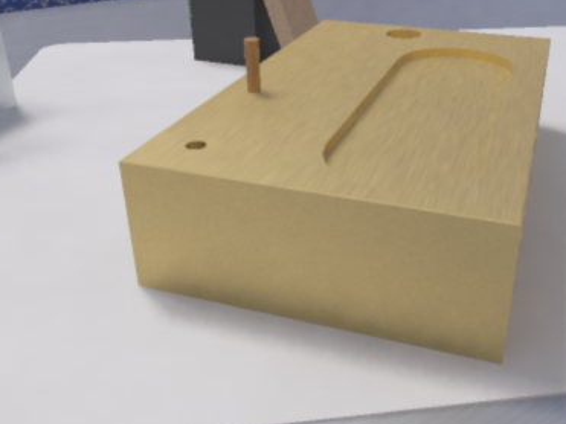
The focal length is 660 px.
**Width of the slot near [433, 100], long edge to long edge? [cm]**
5.0

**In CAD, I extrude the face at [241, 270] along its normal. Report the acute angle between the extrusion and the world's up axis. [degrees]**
90

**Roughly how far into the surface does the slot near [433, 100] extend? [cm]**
0.4

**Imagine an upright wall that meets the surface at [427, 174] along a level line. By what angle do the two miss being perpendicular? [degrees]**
0

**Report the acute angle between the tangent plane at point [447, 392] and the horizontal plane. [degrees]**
0

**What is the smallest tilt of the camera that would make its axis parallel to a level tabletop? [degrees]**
30

